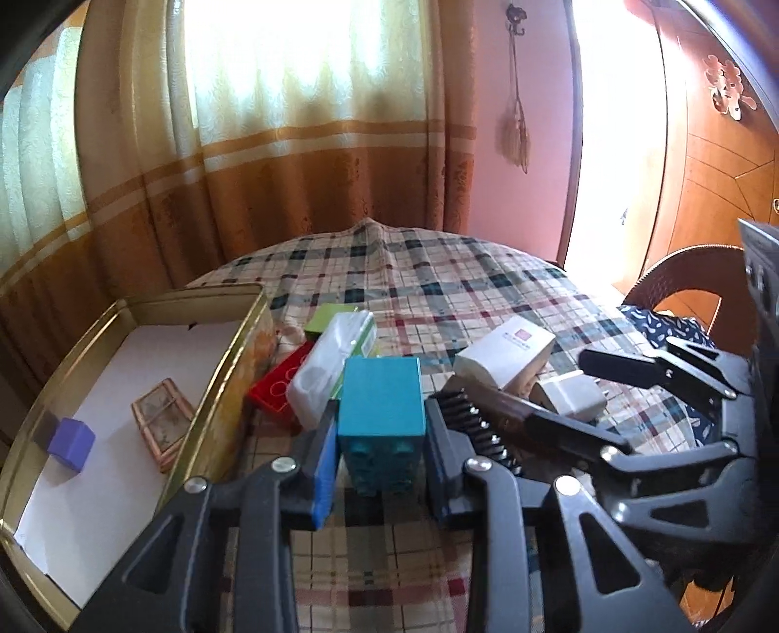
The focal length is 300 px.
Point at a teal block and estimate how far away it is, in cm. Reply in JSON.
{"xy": [382, 407], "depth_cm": 10.7}
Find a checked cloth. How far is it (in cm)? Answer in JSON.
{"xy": [380, 570], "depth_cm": 11.2}
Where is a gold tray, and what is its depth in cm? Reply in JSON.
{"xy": [209, 451], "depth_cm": 12.9}
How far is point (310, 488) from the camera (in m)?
0.072
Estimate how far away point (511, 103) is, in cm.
61.6
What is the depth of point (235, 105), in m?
0.459
